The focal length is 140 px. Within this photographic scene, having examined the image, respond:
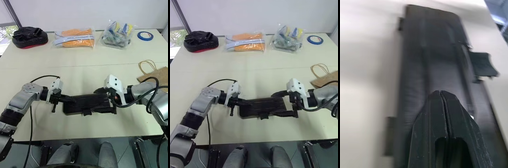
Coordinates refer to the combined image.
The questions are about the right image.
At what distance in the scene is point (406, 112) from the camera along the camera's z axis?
0.087m

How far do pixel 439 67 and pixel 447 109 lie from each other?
0.058 metres

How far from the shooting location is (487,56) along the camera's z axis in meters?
0.144

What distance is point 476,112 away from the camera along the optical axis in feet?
0.338

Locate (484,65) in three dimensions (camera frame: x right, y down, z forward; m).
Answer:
(0.060, -0.018, 0.135)

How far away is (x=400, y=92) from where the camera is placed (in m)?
0.098

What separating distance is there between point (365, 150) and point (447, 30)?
5.61 inches

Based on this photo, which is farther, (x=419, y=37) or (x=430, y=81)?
(x=419, y=37)

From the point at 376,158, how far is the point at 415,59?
7.9 centimetres

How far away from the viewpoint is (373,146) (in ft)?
0.296

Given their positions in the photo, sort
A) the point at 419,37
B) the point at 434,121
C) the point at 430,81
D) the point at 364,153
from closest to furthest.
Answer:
the point at 434,121
the point at 364,153
the point at 430,81
the point at 419,37

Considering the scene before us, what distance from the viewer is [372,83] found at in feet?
0.380

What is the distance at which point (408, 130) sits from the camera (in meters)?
0.077

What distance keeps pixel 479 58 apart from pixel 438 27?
58 millimetres

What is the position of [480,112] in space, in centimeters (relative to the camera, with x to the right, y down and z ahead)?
(4.3, 2.2, 10.4)

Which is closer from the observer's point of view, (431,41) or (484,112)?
(484,112)

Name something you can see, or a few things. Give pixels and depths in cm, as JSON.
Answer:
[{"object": "lid", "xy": [430, 63], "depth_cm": 12.1}]

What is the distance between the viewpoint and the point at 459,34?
160 millimetres
